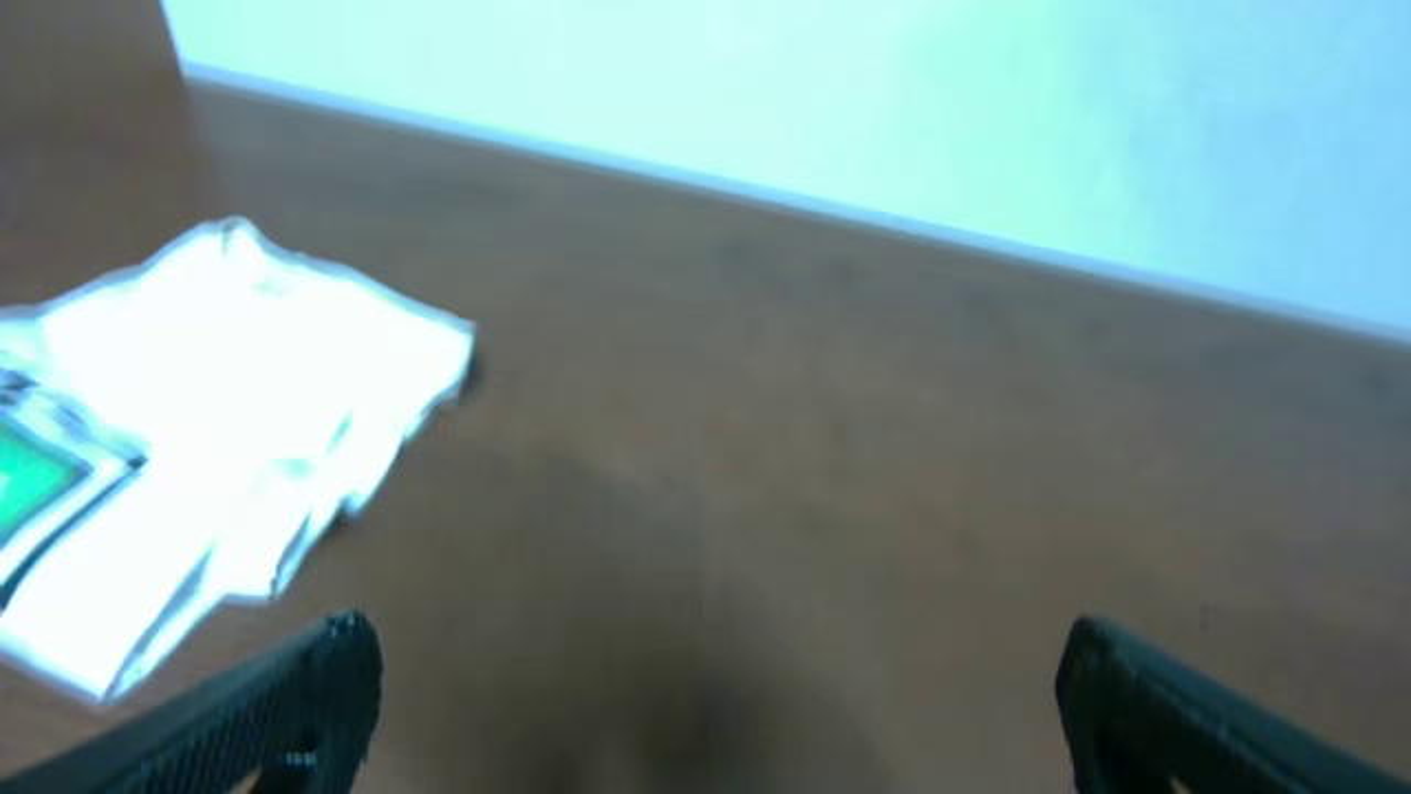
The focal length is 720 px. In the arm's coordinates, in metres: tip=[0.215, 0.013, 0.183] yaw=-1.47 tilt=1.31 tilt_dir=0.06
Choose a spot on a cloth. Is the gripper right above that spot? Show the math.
Cloth: at (237, 351)
Where the gripper would land: below the image
Offset right in the image ≈ -0.205 m
Offset up in the image ≈ 0.221 m
Image right, in the arm's axes = (cos(yaw), sin(yaw)) = (cos(-1.47), sin(-1.47)) = (0.101, -0.995)
Image up, in the arm's axes = (-sin(yaw), cos(yaw)) = (0.995, 0.101)
Move = offset right · image right + offset up · image up = -0.205 · (0.101, -0.995) + 0.221 · (0.995, 0.101) = (0.199, 0.226) m
New position = tip + move = (0.215, 0.013) + (0.199, 0.226) = (0.414, 0.239) m
Length of the move = √(0.199² + 0.226²) = 0.301 m
Lined up (within 0.02 m)? 0.301 ≥ 0.02, so no
